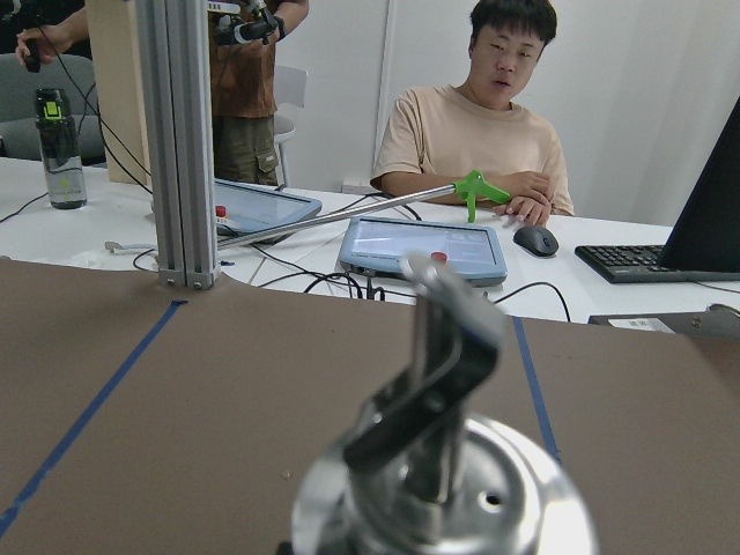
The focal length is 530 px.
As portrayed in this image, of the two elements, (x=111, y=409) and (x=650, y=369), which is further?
(x=650, y=369)

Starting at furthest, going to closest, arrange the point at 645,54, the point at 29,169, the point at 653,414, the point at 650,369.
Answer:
the point at 645,54, the point at 29,169, the point at 650,369, the point at 653,414

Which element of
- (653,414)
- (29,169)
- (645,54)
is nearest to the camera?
(653,414)

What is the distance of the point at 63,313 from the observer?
583 mm

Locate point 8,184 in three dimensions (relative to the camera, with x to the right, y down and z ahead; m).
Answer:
(-0.823, -0.207, 1.209)

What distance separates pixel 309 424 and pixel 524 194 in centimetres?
93.5

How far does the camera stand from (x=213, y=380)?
19.86 inches

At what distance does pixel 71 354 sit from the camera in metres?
0.522

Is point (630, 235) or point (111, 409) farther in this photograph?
point (630, 235)

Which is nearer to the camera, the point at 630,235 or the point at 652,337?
the point at 652,337

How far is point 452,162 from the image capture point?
4.489 feet

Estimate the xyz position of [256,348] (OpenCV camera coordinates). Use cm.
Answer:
(-12.0, 7.6, 55.6)

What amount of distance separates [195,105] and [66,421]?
12.59 inches

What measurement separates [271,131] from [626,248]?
1.108 metres

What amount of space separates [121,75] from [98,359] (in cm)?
87.1

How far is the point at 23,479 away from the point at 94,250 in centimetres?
63.6

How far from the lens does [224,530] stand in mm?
368

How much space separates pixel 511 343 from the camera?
60.1 cm

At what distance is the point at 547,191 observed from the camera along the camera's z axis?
49.71 inches

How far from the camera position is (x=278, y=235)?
1003 millimetres

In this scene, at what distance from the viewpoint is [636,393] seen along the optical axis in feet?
1.775

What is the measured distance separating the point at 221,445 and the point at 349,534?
23.9 centimetres

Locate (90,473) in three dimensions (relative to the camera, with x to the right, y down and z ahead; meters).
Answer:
(-0.210, 0.148, 0.400)
